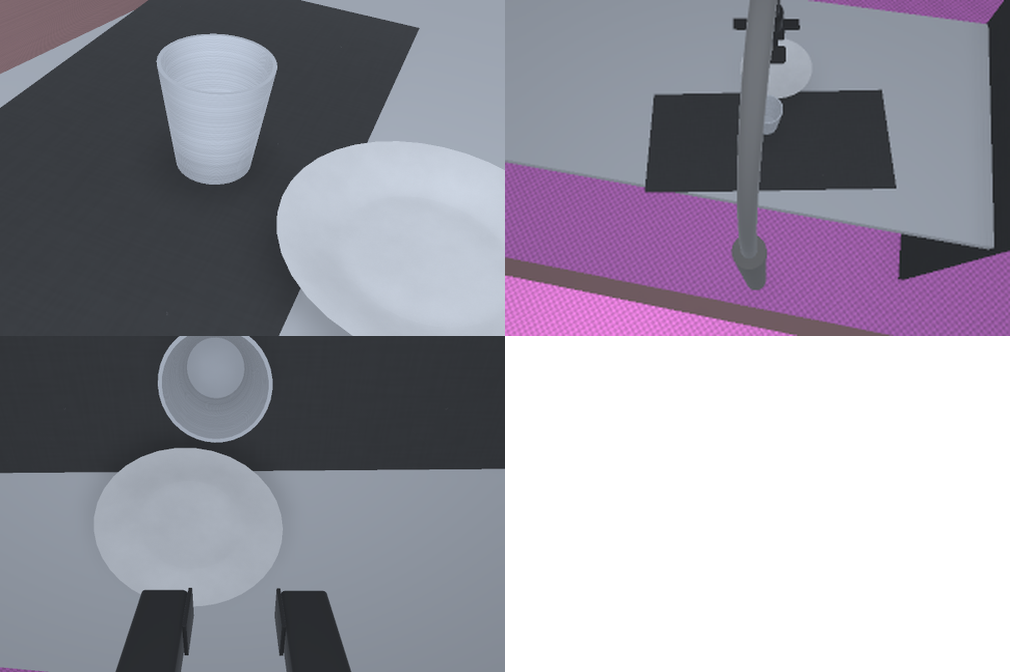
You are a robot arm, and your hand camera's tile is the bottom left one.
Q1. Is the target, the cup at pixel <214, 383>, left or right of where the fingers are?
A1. left

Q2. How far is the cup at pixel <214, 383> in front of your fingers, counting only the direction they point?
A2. 307 millimetres

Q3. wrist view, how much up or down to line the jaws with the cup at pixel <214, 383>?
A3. 11 millimetres up

